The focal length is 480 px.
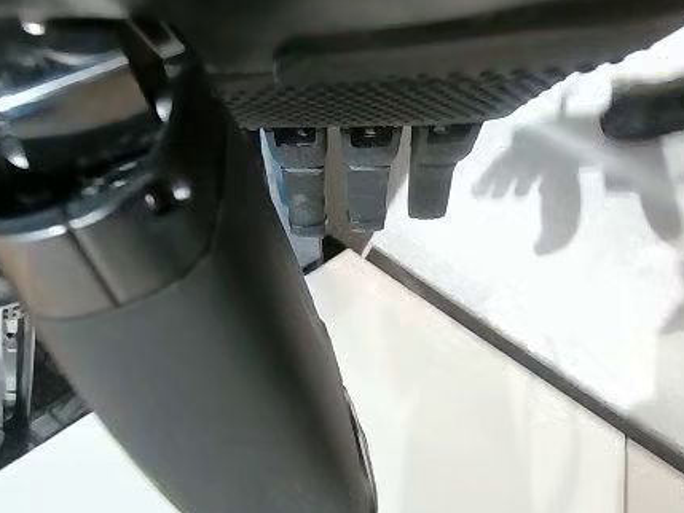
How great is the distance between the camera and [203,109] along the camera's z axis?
5.5cm

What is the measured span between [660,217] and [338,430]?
27.61 inches

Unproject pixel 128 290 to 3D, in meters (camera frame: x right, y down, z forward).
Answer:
(-0.023, 0.004, 0.051)

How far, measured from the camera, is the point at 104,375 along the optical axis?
57 mm

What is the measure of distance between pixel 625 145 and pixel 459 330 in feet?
1.102

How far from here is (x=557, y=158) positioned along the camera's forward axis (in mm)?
686

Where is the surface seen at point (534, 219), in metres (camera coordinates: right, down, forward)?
(0.275, -0.051, 0.710)

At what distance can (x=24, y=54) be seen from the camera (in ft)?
0.155

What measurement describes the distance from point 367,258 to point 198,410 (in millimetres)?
778

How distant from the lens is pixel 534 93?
75 millimetres

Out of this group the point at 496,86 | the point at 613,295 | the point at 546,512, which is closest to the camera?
the point at 496,86

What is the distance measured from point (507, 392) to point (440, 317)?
0.159 m

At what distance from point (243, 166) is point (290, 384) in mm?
30

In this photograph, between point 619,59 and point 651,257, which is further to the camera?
point 651,257

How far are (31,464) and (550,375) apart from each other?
0.676 m

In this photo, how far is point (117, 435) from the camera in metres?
0.064

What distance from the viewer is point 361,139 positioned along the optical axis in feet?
0.465

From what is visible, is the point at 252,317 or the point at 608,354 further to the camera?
the point at 608,354

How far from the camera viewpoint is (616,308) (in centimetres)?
67.9

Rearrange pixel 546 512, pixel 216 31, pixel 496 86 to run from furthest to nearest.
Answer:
pixel 546 512 → pixel 496 86 → pixel 216 31

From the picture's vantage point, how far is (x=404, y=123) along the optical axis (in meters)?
0.095

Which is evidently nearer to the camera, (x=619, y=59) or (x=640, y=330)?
(x=619, y=59)

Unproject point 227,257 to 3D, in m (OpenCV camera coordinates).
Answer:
(-0.013, 0.000, 0.056)
